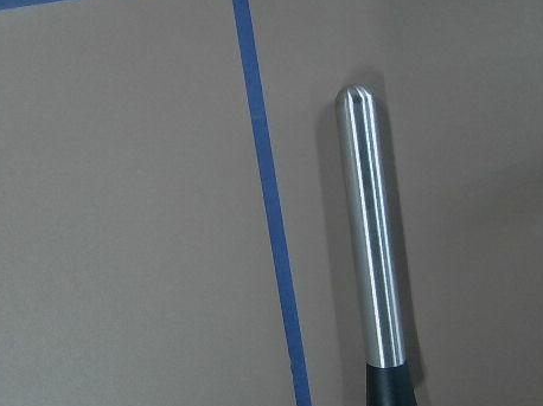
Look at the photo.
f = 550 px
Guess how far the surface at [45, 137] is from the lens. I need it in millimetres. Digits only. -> 335
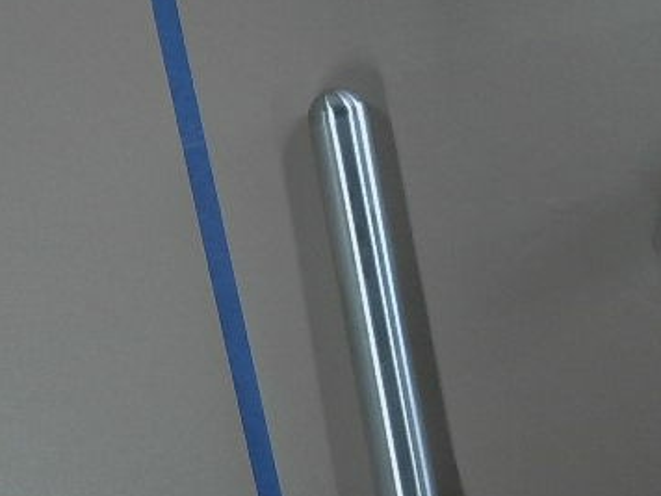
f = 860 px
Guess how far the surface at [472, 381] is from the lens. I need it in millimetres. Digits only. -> 375
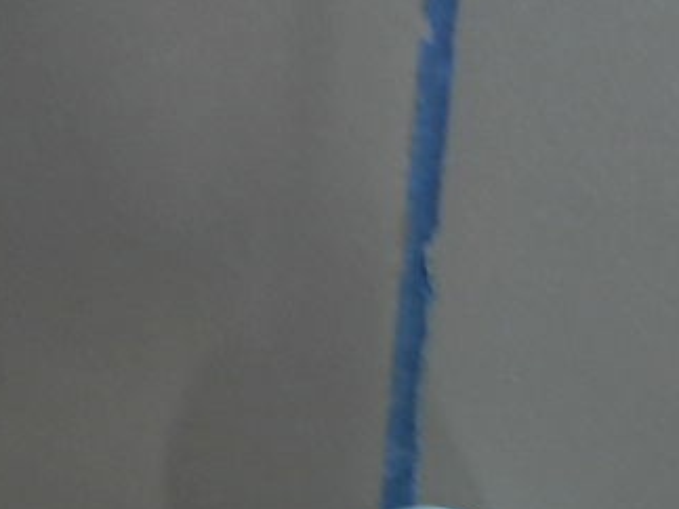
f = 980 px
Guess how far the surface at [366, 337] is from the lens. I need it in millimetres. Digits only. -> 266
